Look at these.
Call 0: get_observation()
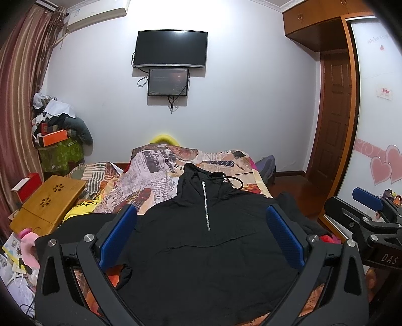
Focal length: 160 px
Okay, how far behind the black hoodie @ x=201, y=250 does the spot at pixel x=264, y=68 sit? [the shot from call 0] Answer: ~3.8 ft
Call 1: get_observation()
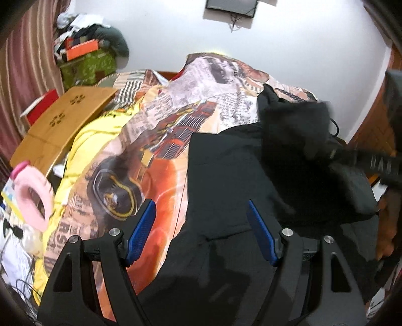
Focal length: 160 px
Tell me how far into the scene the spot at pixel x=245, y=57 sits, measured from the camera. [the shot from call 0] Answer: ~4.6 ft
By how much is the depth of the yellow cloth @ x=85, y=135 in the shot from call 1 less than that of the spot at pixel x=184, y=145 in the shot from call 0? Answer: 4.7 ft
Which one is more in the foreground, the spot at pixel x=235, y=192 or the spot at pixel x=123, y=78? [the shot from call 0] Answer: the spot at pixel x=235, y=192
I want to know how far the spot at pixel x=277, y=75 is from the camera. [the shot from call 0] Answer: ~5.0 ft
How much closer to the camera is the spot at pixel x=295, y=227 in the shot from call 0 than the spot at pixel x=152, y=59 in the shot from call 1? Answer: 3.6 ft
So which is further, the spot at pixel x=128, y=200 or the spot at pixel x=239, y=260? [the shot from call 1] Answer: the spot at pixel x=128, y=200
